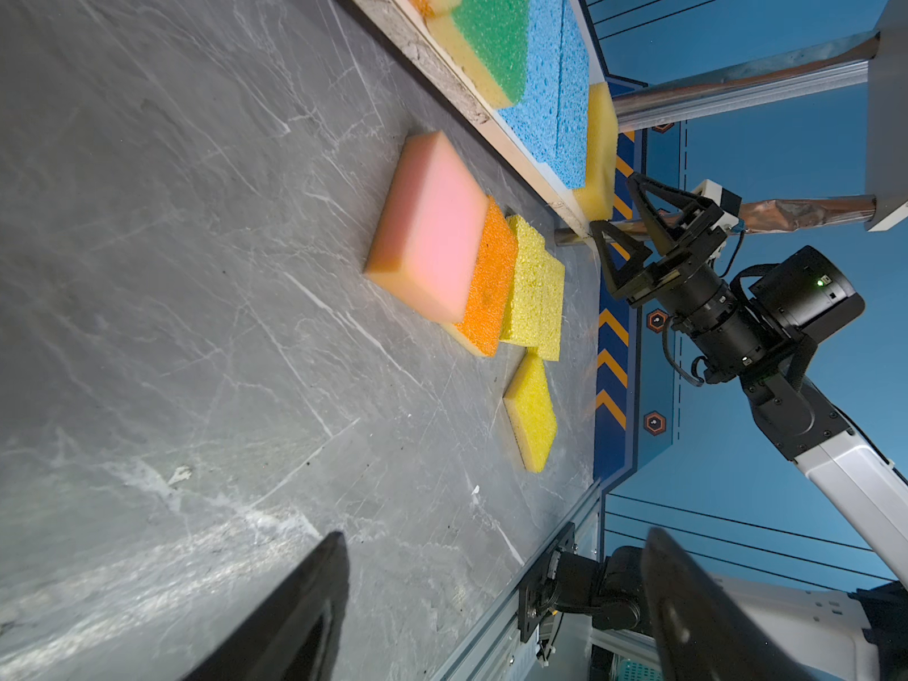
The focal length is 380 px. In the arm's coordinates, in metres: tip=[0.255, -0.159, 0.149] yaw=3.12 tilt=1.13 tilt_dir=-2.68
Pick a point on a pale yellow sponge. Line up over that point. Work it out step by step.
Pale yellow sponge: at (520, 332)
Spot straight below the gripper: (197, 461)
Gap right in the image ≈ 0.283 m
Gap up in the image ≈ 0.044 m
Image right, in the arm's axes = (cos(yaw), sin(yaw)) = (cos(3.12), sin(3.12)) = (-1.000, 0.022)
Image up, in the arm's axes = (-sin(yaw), cos(yaw)) = (-0.022, -1.000)
Move = gap right × image right + gap up × image up = 0.283 × (-1.000, 0.022) + 0.044 × (-0.022, -1.000) = (-0.284, -0.038) m
New position = tip + move = (0.255, -0.159) + (-0.284, -0.038) = (-0.029, -0.197) m
Distance to move = √((-0.284)² + (-0.038)²) = 0.287 m
Lined up to begin with (within 0.02 m)? 0.287 ≥ 0.02, so no
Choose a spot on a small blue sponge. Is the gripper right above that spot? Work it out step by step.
Small blue sponge: at (532, 117)
Spot straight below the gripper: (197, 461)
Gap right in the image ≈ 0.155 m
Gap up in the image ≈ 0.180 m
Image right, in the arm's axes = (cos(yaw), sin(yaw)) = (cos(3.12), sin(3.12)) = (-1.000, 0.022)
Image up, in the arm's axes = (-sin(yaw), cos(yaw)) = (-0.022, -1.000)
Move = gap right × image right + gap up × image up = 0.155 × (-1.000, 0.022) + 0.180 × (-0.022, -1.000) = (-0.159, -0.177) m
New position = tip + move = (0.255, -0.159) + (-0.159, -0.177) = (0.096, -0.336) m
Distance to move = √((-0.159)² + (-0.177)²) = 0.238 m
Lined up (within 0.02 m)? 0.238 ≥ 0.02, so no
